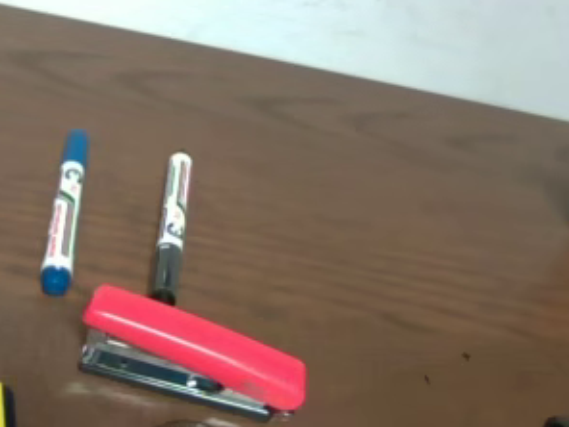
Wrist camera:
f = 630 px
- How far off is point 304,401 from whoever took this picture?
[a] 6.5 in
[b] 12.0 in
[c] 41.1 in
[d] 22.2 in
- [b] 12.0 in
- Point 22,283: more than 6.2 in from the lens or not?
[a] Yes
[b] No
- [a] Yes
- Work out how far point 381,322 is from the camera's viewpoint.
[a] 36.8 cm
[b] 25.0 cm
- [a] 36.8 cm
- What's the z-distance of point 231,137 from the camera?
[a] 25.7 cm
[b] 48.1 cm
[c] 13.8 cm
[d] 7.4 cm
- [b] 48.1 cm
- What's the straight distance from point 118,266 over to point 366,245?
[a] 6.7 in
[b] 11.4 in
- [a] 6.7 in
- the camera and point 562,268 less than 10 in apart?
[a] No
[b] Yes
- [a] No
